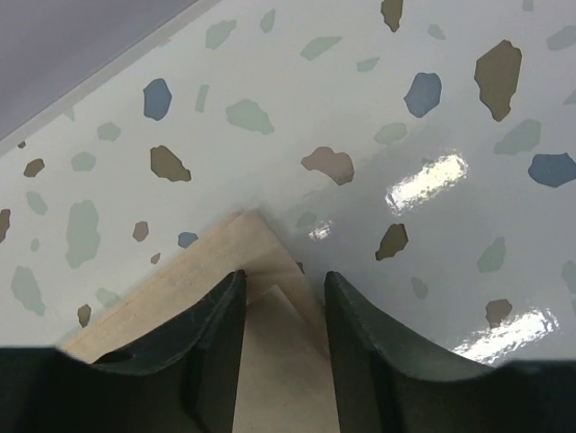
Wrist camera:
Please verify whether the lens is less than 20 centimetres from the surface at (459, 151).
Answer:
Yes.
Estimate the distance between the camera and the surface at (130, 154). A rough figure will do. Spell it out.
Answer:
Sixteen centimetres.
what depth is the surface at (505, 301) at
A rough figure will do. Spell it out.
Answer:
Fourteen centimetres.
